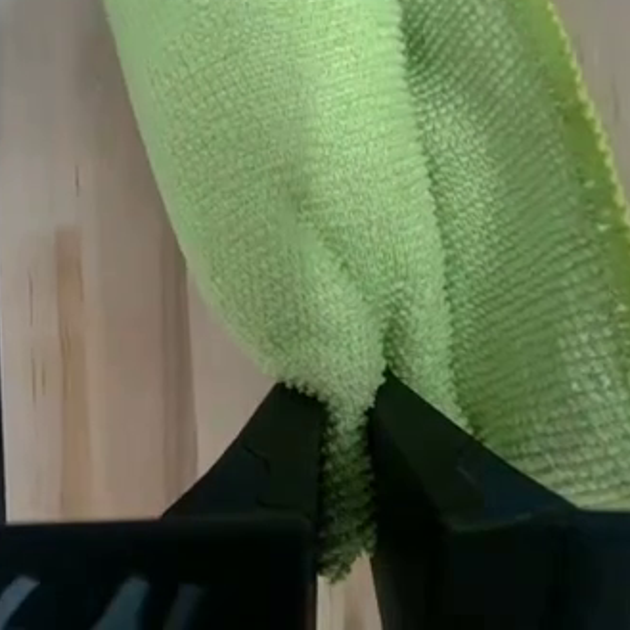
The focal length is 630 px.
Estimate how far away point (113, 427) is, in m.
0.170
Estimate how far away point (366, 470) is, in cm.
8.4
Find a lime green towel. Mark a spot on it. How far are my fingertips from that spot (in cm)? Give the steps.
Where the fingertips would meet: pixel (332, 394), depth ≈ 10.9 cm
Lime green towel: pixel (374, 138), depth ≈ 10.6 cm
Ahead = object depth - fingertip depth = 10.6 - 10.9 = -0.3 cm
Right of the fingertips ≈ 0.7 cm
Down from the fingertips ≈ -4.4 cm
Straight-line distance = sqrt(ahead^2 + right^2 + down^2) = sqrt((-0.3)^2 + 0.7^2 + (-4.4)^2) = 4.5 cm
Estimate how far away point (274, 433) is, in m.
0.079
